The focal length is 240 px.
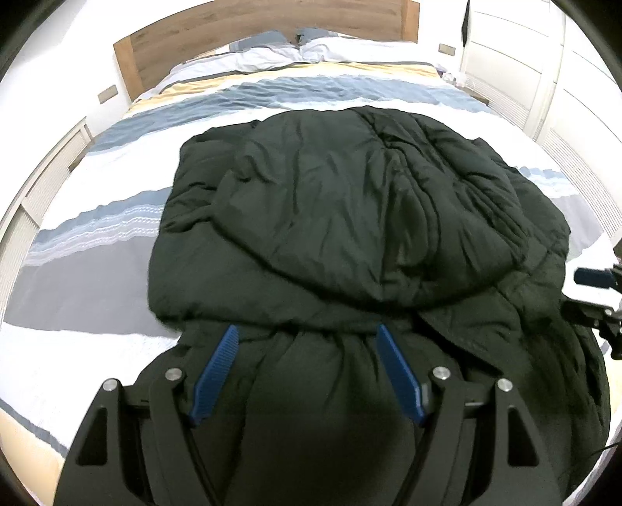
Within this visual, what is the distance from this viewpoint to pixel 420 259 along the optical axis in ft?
0.396

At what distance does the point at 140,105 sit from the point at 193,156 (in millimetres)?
980

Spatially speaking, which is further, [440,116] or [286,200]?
[440,116]

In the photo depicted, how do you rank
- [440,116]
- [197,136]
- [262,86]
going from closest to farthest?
[197,136] → [440,116] → [262,86]

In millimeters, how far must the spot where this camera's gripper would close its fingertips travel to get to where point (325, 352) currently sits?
47

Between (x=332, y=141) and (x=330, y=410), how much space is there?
8.75 inches

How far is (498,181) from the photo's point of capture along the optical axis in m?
0.131

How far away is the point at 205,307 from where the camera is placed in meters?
0.167

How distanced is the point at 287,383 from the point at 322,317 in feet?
0.174

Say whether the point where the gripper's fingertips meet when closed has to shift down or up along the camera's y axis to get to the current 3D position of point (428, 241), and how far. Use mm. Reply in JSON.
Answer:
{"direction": "up", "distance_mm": 46}

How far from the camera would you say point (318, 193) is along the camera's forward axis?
178 millimetres

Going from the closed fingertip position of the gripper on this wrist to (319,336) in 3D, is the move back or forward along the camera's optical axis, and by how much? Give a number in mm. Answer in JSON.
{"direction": "forward", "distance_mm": 40}

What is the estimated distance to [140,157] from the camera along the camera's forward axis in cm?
43.2

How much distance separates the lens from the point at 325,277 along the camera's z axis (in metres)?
0.149

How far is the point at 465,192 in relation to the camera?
0.138m

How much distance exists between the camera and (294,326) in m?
0.167

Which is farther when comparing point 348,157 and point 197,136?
point 197,136

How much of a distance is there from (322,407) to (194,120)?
2.304 feet

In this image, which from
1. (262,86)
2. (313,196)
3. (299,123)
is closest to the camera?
(313,196)

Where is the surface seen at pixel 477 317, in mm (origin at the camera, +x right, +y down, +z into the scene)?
(123, 40, 136)

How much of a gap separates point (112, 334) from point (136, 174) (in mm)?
353

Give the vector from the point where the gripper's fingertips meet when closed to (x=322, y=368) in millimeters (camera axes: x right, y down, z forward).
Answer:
(11, 40, 25)

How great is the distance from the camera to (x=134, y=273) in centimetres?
25.8

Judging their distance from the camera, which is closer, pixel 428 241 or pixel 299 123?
pixel 428 241

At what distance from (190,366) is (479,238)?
15.7 centimetres

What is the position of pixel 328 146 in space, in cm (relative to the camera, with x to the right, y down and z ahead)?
(1.9, -10.7, 20.1)

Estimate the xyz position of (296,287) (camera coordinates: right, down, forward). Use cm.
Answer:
(-0.8, 1.8, 16.6)
